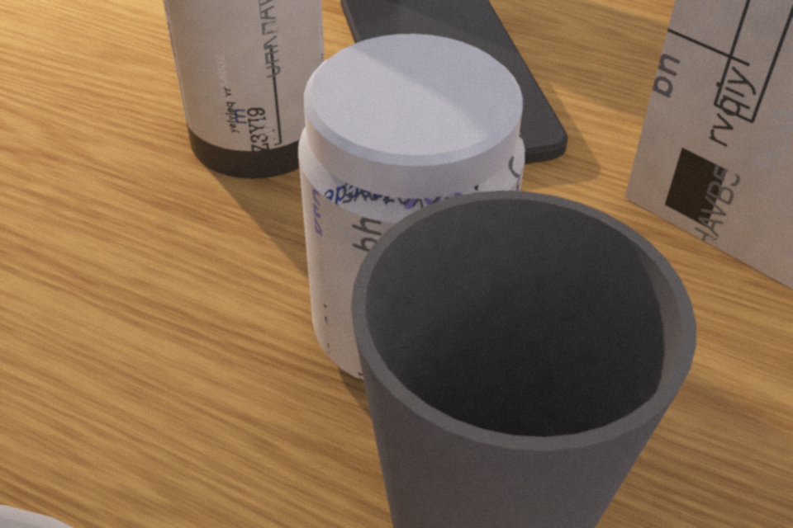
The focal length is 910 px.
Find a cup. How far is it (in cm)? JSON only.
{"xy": [515, 359], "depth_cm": 25.0}
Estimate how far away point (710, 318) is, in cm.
32.9
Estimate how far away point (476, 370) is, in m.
0.25
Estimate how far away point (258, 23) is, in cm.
32.8
